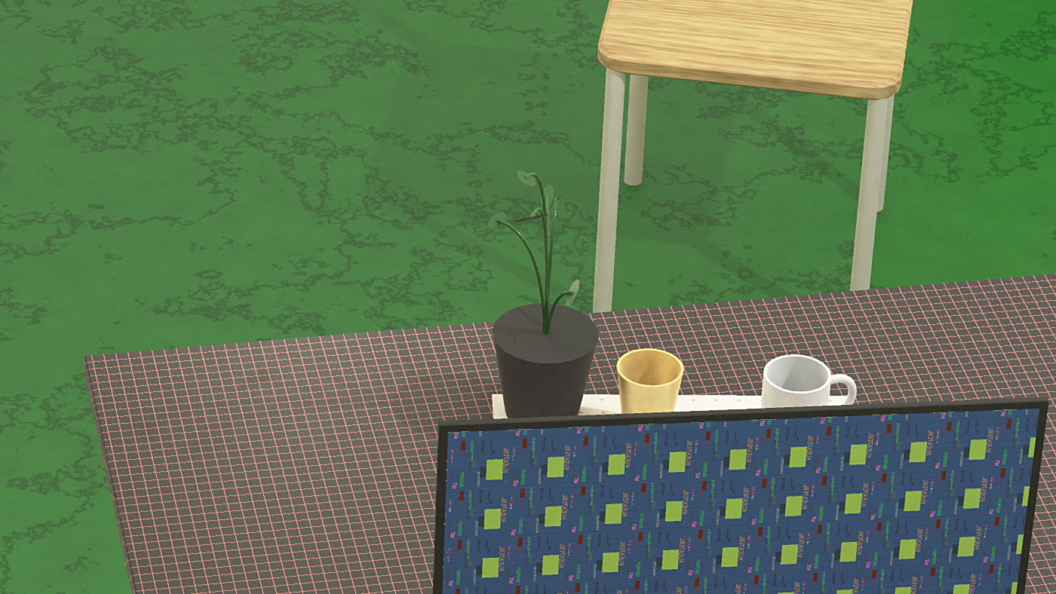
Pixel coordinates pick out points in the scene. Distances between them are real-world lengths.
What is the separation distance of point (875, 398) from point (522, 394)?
437 mm

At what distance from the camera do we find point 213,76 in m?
7.137

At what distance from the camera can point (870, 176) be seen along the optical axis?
6.394m

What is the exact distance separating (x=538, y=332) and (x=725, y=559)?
0.732 metres

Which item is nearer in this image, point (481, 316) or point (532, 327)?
point (532, 327)

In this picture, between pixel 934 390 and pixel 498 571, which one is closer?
pixel 498 571

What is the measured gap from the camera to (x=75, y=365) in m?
6.444

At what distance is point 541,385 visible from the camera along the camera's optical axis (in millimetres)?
5113

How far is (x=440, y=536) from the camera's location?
440.9 cm

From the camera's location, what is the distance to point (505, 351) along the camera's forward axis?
510.4cm

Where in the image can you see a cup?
[649,381]

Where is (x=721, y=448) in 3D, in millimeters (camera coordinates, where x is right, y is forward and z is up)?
(193, 4390, -151)

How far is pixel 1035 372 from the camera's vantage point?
17.425ft

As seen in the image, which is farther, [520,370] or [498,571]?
[520,370]

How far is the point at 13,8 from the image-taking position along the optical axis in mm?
7292

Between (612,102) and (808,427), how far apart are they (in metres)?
2.046

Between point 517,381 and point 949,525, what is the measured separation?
790 mm

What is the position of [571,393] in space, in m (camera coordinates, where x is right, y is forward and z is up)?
(0.051, 5.135, -0.112)
